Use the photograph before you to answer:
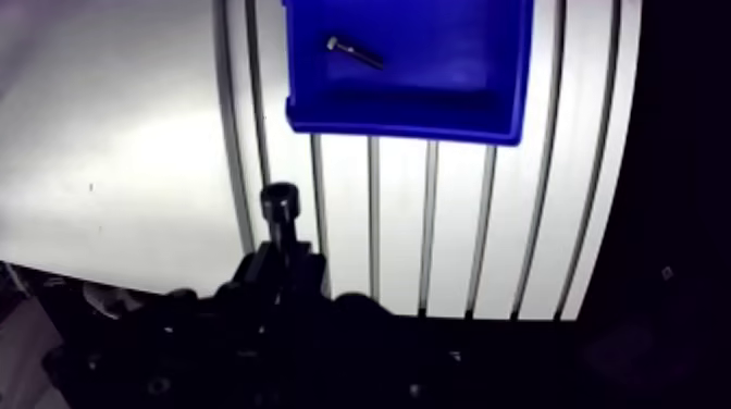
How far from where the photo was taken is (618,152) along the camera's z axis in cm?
31.4

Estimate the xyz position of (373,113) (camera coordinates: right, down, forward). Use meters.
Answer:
(0.009, -0.072, 0.289)

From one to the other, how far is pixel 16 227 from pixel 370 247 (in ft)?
1.708

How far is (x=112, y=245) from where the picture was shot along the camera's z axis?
0.436 meters

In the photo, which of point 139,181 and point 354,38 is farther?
point 139,181

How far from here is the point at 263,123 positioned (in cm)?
35.9

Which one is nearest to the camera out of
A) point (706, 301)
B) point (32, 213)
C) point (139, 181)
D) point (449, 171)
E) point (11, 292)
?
point (449, 171)

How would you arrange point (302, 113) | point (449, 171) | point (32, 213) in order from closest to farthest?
point (302, 113)
point (449, 171)
point (32, 213)

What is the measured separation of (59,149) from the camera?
38.4 cm

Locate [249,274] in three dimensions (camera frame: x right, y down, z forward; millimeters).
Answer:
(-39, 20, 140)

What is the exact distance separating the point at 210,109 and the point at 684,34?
0.863 meters

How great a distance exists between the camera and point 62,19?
0.310 metres

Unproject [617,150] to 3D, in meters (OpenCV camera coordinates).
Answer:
(0.225, -0.057, 0.313)

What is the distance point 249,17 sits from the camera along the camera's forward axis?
0.313 metres

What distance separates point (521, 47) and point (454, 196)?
0.512 feet

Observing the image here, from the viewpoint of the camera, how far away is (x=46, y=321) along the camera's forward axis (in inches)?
84.57

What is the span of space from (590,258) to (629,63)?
0.191 meters

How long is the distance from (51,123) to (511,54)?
46.7cm

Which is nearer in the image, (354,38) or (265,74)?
(354,38)

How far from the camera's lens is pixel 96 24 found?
1.022ft

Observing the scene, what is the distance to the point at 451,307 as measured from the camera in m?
0.416

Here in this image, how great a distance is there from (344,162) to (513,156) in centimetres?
14.6

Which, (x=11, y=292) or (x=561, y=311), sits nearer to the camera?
(x=561, y=311)
